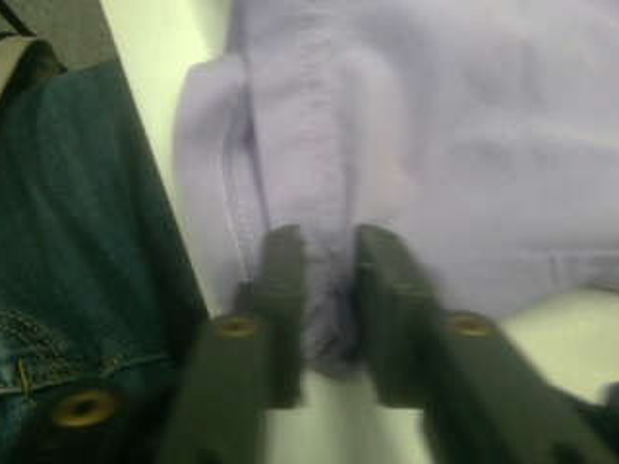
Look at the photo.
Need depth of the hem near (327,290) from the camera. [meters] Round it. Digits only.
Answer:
0.10
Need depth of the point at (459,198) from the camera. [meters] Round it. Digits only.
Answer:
0.10
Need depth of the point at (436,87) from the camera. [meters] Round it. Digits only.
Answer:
0.11
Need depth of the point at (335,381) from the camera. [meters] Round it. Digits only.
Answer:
0.10
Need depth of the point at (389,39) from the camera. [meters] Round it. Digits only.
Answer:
0.11
